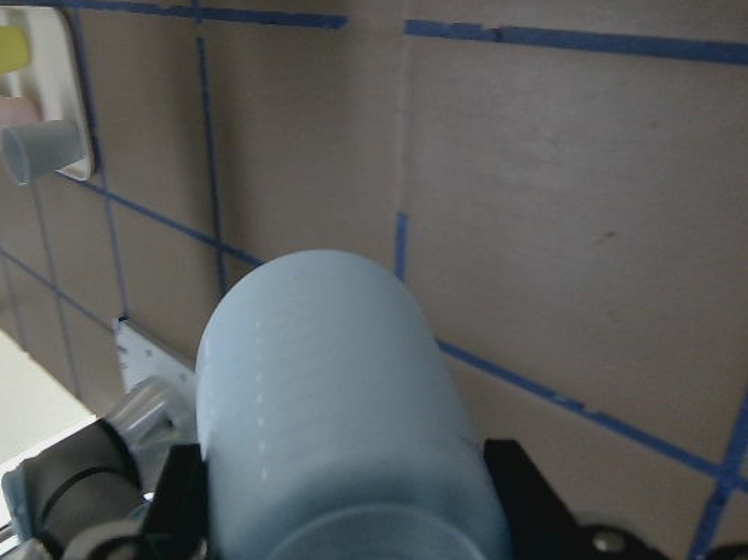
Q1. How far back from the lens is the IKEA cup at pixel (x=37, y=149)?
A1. 82.5 cm.

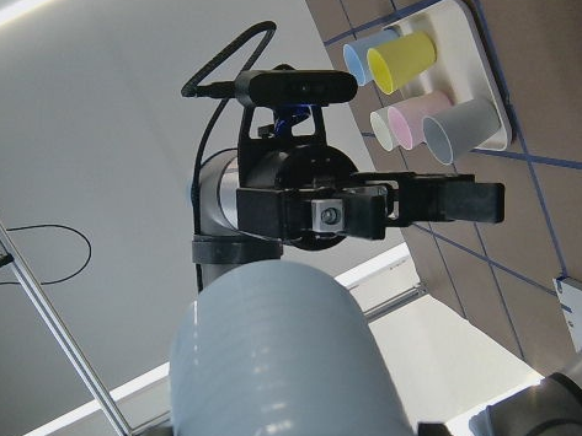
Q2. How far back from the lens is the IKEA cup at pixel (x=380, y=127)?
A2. 100.9 cm.

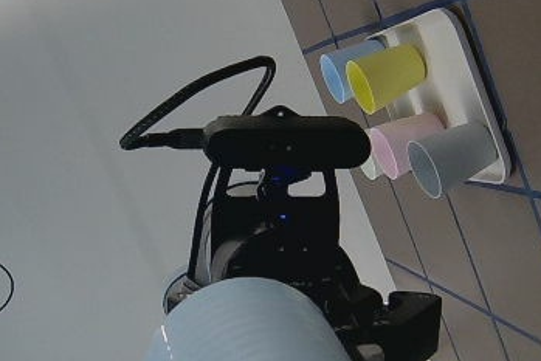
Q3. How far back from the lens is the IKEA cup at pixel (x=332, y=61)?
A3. 103.4 cm.

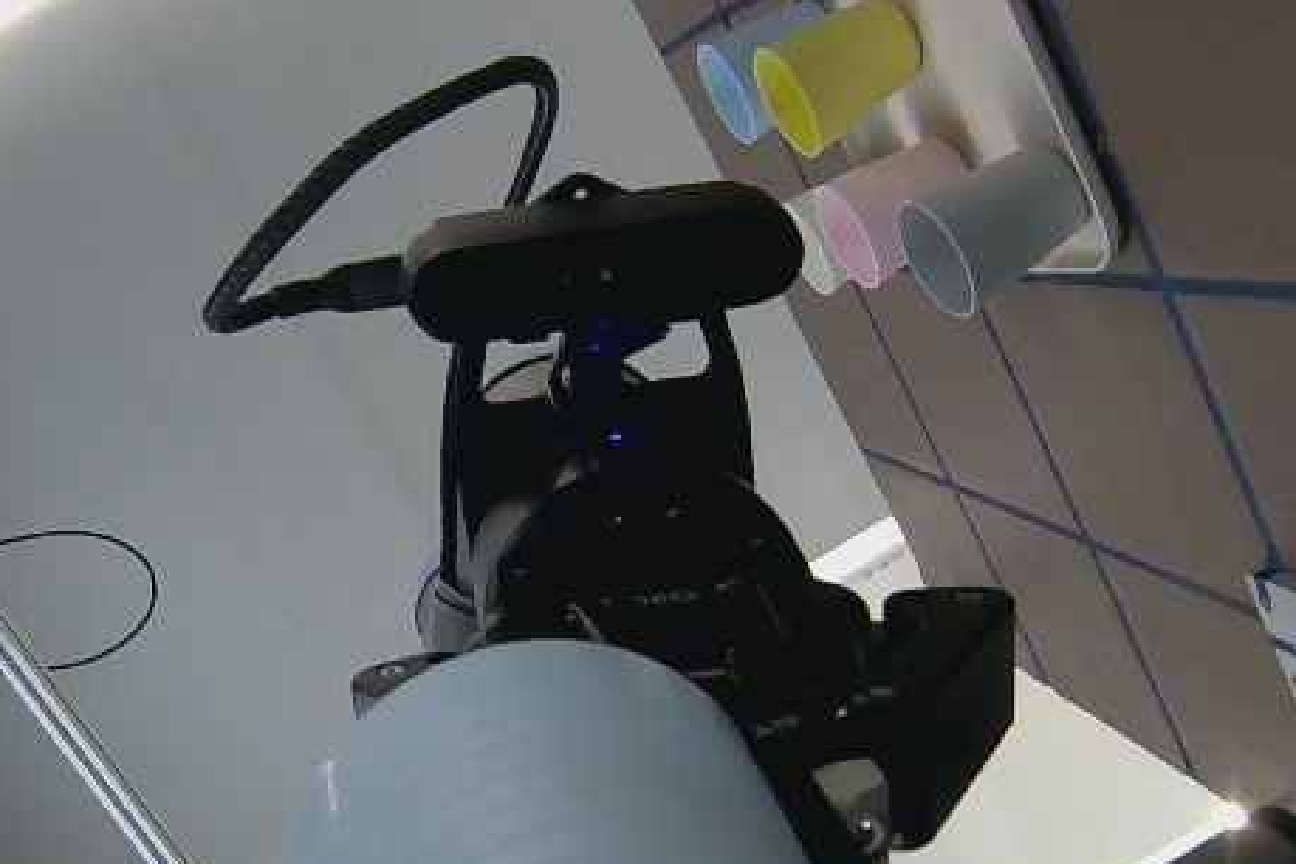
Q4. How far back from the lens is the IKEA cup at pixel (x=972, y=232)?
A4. 72.4 cm.

